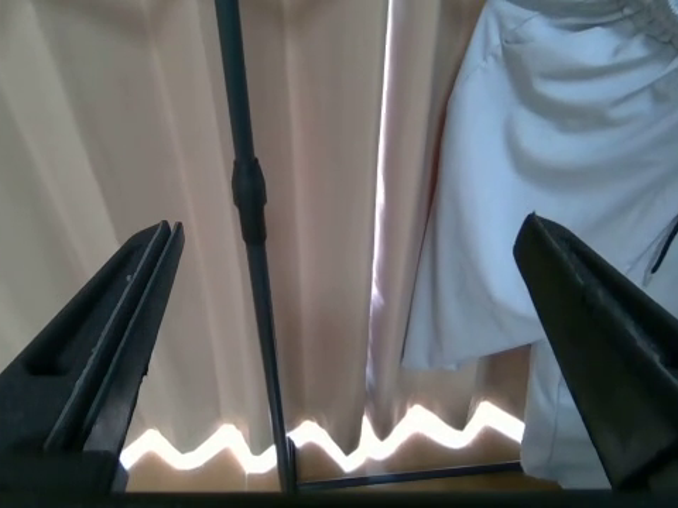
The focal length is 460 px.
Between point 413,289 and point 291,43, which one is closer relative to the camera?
point 291,43

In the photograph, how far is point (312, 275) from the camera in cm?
83.9

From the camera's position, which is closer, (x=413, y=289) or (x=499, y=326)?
(x=499, y=326)

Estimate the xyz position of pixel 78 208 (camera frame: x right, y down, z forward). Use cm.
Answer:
(-39.7, -7.0, 67.8)

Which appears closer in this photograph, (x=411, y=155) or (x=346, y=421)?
(x=411, y=155)

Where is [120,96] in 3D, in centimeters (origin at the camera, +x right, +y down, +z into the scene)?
(-28.3, -20.4, 58.1)

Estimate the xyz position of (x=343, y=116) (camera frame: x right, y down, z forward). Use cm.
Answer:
(0.6, -18.5, 62.2)

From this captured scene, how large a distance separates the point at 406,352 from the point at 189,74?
0.645 m

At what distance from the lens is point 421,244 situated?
762 mm

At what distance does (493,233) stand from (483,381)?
550 mm

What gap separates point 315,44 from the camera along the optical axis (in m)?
0.578

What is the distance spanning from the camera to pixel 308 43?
0.581 metres

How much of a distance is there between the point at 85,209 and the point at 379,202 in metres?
0.443

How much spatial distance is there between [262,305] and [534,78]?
16.02 inches

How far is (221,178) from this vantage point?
647 millimetres

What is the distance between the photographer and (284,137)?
67.5 cm

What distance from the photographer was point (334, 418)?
1116 mm

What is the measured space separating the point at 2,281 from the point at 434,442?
3.232 ft

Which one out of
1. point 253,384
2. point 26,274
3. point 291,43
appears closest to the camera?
point 291,43

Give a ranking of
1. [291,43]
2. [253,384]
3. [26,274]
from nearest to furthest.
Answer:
[291,43], [26,274], [253,384]

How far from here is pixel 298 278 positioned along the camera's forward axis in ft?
2.792

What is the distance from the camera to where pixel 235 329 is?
88.7 cm

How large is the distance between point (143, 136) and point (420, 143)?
15.05 inches
